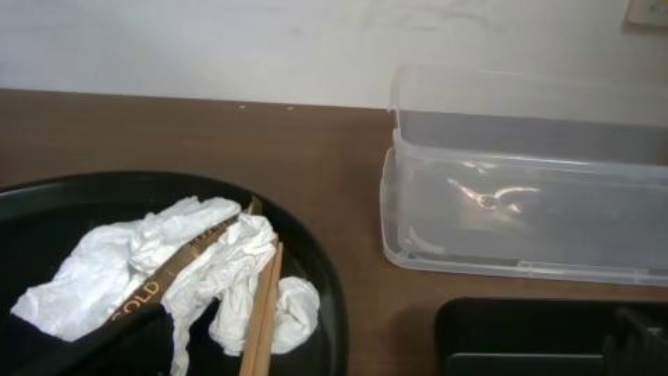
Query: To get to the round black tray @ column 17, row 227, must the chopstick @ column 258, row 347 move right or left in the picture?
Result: Left
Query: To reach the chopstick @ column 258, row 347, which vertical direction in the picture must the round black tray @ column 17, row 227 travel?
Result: Down
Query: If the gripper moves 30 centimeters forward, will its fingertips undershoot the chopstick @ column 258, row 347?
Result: No
